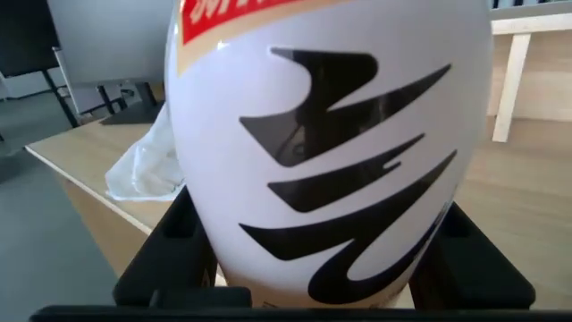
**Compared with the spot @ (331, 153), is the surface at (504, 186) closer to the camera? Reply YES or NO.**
NO

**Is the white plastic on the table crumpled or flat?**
Crumpled.

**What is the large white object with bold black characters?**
It looks like an instant noodle cup.

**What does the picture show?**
A white cup with black lettering and a red patch is held close to the camera between black gripper fingers, with a wooden table, crumpled white plastic and monitors behind it.

